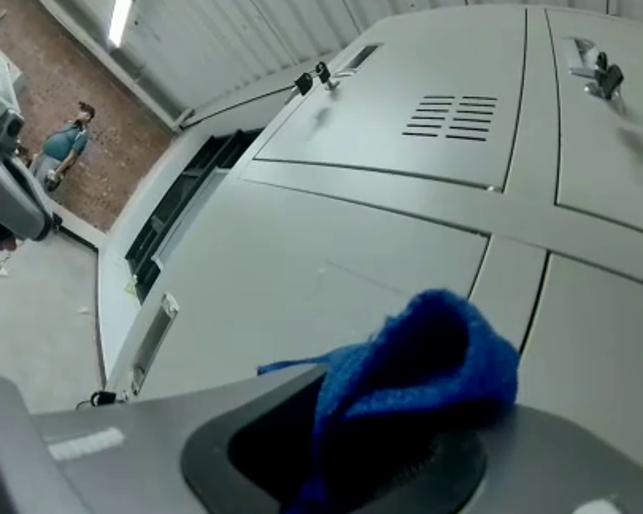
Tell me how far into the scene the point at x=140, y=354 sits, measured from the camera. Use m. 0.209 m
Along the viewing direction, how far away is the point at x=210, y=183 in m? 2.553 m
If I'm looking through this camera, how far away is the point at x=280, y=224 in m? 0.186 m
